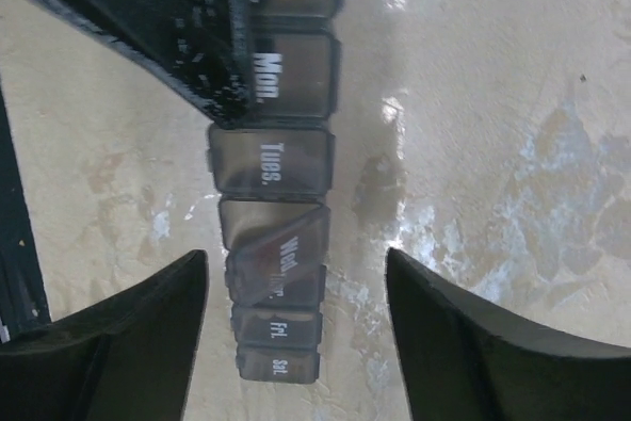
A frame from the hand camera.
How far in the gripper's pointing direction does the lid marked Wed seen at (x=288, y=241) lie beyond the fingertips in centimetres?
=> 0.5
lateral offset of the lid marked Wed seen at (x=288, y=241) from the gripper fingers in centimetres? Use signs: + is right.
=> -0.2
